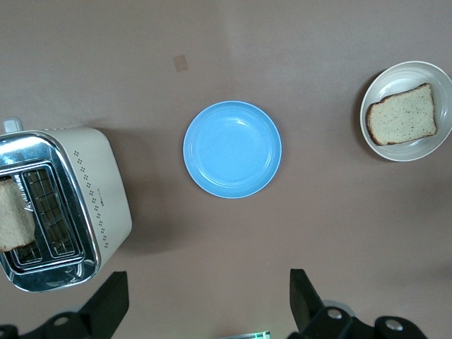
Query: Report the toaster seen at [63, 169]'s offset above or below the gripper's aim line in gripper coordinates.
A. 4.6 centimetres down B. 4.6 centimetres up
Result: B. 4.6 centimetres up
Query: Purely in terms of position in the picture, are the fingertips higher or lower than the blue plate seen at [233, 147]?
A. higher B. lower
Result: B. lower
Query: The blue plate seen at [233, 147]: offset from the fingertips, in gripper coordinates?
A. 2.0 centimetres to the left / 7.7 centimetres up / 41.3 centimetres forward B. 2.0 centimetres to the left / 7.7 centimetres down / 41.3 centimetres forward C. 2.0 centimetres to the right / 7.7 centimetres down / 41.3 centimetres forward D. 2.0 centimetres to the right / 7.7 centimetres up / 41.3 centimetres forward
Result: D. 2.0 centimetres to the right / 7.7 centimetres up / 41.3 centimetres forward
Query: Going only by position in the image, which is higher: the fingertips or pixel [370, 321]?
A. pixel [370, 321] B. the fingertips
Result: B. the fingertips
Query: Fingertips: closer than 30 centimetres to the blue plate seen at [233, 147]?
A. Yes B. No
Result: B. No
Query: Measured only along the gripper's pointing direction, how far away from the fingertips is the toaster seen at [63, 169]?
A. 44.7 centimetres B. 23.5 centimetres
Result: B. 23.5 centimetres
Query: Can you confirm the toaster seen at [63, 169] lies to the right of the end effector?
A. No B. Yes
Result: A. No
